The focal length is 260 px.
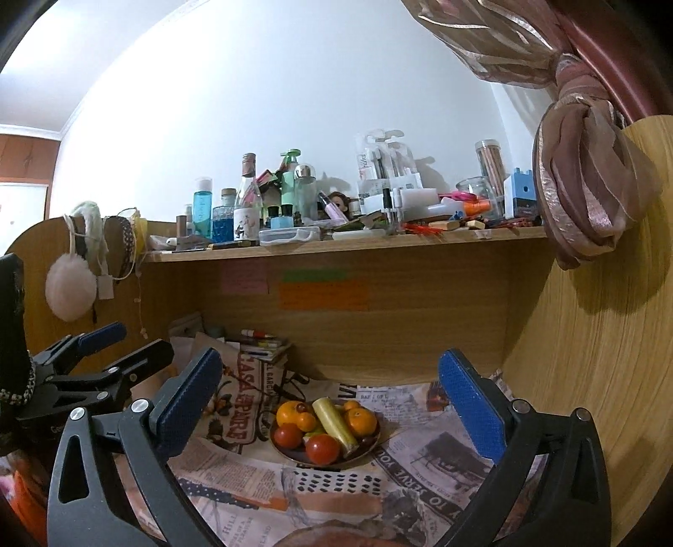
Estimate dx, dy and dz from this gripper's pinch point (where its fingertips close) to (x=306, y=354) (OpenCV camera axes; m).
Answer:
(-0.059, 0.148, 0.475)

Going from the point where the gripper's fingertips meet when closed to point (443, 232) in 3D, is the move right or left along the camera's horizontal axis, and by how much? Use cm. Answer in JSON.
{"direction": "right", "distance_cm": 14.1}

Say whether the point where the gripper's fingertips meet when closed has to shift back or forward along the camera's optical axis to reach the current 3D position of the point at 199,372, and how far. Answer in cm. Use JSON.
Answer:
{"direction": "back", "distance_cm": 4.5}

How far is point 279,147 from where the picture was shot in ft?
1.90

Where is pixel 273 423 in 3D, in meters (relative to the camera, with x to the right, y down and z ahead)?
(-0.105, 0.269, 0.419)

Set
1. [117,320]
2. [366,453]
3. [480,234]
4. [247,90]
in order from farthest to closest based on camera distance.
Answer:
[247,90] → [117,320] → [366,453] → [480,234]

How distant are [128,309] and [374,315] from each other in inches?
21.35

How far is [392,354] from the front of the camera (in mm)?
551

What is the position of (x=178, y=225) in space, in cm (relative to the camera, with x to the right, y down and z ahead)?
(-30.6, -10.6, 45.1)

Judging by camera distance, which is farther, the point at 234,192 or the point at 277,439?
the point at 234,192

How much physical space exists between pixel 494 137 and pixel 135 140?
124.3cm

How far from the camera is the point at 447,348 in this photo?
20.31 inches

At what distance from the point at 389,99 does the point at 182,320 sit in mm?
761

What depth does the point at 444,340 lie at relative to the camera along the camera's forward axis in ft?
1.70

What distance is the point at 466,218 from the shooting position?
0.31 metres

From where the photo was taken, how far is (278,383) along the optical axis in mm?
510

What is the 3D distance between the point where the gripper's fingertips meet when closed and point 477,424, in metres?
0.08

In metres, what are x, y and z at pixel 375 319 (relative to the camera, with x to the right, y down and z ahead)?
(0.099, 0.090, 0.555)

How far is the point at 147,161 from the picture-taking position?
0.71 metres

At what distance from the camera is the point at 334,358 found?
587 mm

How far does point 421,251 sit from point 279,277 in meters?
0.33

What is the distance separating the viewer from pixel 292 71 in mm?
545

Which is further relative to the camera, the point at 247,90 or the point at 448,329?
the point at 247,90

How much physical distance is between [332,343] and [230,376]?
0.804 feet

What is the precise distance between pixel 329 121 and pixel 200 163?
39.7cm

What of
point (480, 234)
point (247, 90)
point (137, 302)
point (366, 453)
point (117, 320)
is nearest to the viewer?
point (480, 234)

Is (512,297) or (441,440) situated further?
(512,297)
